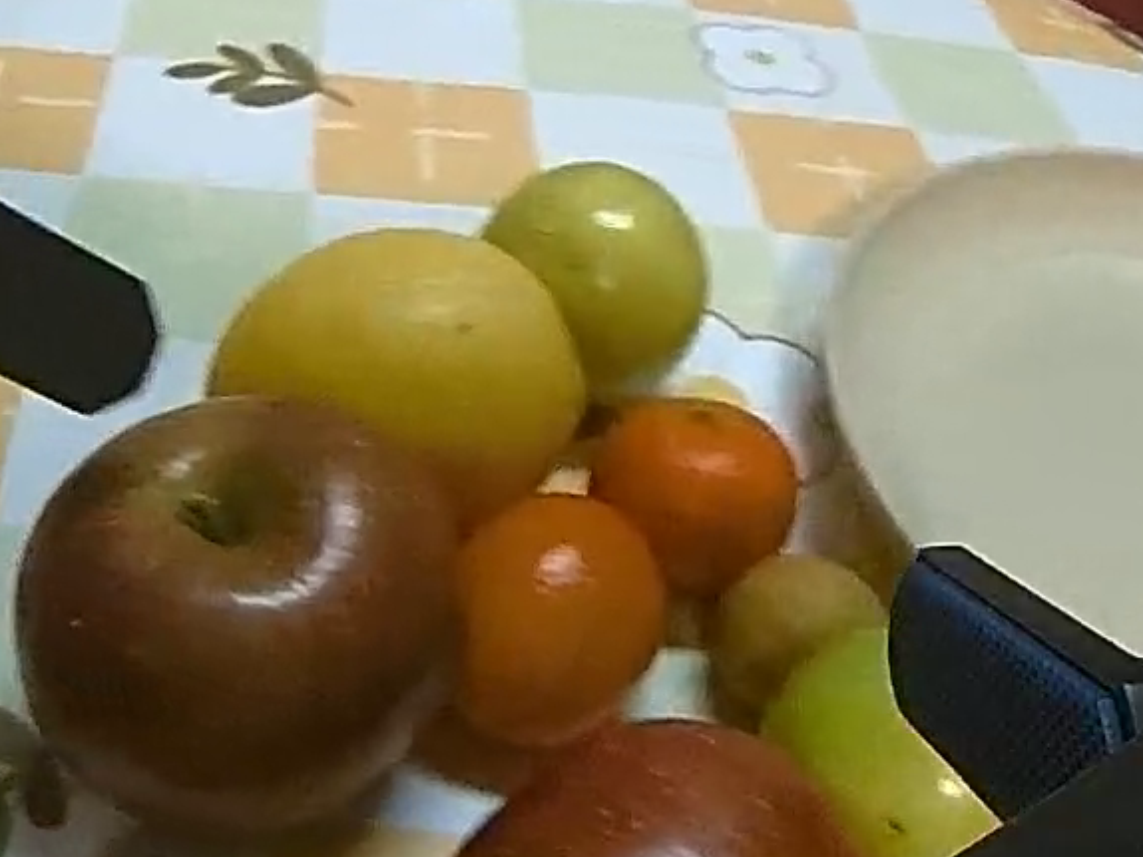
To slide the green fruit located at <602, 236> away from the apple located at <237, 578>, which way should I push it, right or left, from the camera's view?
Right.
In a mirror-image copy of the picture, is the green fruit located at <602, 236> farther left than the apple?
Yes.
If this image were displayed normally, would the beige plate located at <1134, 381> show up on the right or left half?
Right.
